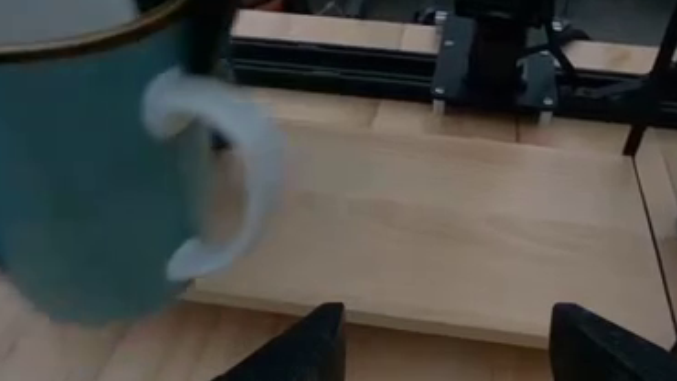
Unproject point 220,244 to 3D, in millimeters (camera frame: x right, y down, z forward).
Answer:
(-44, 21, 228)

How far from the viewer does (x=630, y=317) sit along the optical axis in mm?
337

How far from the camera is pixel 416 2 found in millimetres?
2838

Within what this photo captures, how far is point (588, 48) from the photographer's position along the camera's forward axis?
687 mm

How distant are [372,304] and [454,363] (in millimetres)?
70

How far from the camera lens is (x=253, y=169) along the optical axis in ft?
0.57

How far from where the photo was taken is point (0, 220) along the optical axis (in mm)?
187

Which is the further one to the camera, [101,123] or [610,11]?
[610,11]

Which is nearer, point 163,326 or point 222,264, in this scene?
point 222,264

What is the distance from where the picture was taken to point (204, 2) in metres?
0.17

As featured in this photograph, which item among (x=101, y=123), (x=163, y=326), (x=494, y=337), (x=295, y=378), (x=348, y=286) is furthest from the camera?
(x=163, y=326)

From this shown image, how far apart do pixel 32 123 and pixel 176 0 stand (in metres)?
0.05

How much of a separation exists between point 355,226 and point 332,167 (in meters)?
0.07

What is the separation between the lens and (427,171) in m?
0.45

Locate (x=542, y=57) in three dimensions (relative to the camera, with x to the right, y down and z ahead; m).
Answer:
(0.216, -0.140, 0.617)

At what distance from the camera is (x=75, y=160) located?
0.567 feet

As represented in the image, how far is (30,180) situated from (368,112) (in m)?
0.44

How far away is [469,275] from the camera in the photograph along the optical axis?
369mm

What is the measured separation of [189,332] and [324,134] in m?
0.19

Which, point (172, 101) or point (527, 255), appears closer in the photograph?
point (172, 101)

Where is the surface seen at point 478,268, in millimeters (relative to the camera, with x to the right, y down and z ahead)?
(91, 50, 373)

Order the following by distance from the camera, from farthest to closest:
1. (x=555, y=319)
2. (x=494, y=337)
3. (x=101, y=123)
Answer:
(x=494, y=337) > (x=101, y=123) > (x=555, y=319)

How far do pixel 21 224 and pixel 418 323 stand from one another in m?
0.22
